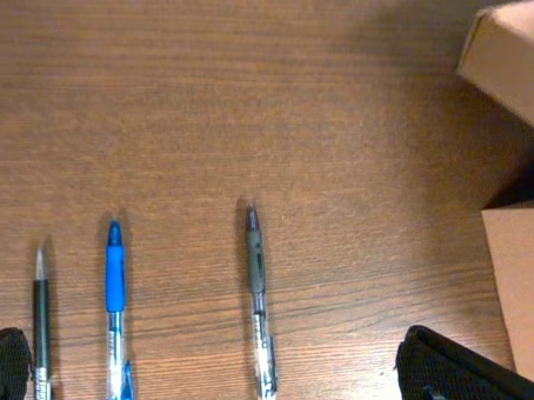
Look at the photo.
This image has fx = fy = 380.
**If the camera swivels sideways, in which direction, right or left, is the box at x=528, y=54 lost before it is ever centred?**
left

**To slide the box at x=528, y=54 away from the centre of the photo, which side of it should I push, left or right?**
left

